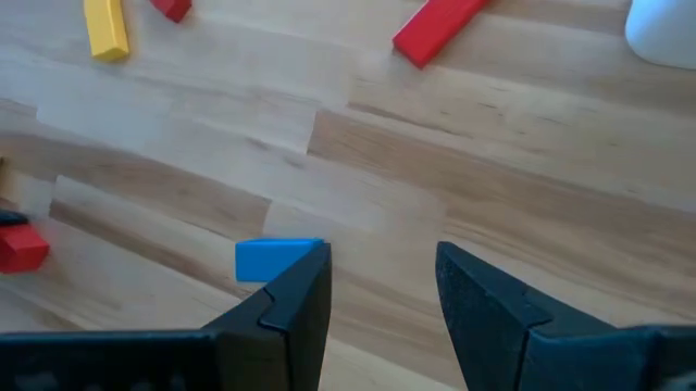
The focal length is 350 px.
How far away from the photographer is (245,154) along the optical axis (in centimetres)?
29.9

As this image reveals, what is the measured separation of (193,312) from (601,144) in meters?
0.345

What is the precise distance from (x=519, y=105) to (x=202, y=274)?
0.944 ft

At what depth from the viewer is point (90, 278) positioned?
335 millimetres

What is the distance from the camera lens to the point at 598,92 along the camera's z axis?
9.38 inches

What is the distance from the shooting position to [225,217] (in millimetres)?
302

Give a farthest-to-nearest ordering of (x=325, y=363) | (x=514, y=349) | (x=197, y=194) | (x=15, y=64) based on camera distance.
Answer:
(x=15, y=64), (x=197, y=194), (x=325, y=363), (x=514, y=349)

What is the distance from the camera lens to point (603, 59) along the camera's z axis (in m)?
0.238

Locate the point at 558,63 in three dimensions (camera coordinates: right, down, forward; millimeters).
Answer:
(143, -93, 245)

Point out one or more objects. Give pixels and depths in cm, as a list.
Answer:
- table (380, 293): 26.9 cm
- blue block (276, 261): 25.7 cm

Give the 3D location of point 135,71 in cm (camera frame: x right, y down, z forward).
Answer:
(-20.6, -11.9, 32.9)

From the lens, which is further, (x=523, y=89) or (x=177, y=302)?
(x=177, y=302)

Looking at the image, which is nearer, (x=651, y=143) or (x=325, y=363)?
(x=651, y=143)

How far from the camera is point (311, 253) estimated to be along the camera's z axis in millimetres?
98

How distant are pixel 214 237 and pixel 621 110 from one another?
0.322 meters

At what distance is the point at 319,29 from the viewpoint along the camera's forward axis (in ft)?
0.942

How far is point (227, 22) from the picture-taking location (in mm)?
307

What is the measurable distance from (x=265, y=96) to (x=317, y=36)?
65mm
